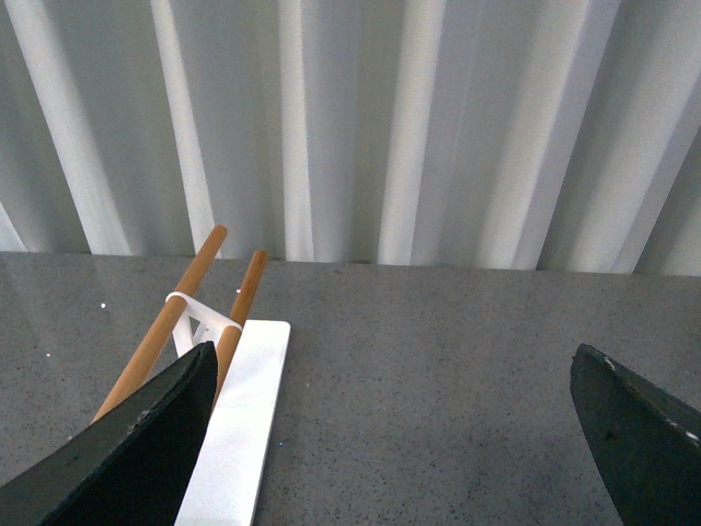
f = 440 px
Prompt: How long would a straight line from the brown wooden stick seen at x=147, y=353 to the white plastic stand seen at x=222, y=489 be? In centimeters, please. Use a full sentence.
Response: Going straight from the brown wooden stick seen at x=147, y=353 to the white plastic stand seen at x=222, y=489 covers 14.2cm.

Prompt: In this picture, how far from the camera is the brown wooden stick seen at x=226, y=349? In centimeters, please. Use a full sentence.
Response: Along the camera's viewing axis, the brown wooden stick seen at x=226, y=349 is 33.0cm out.

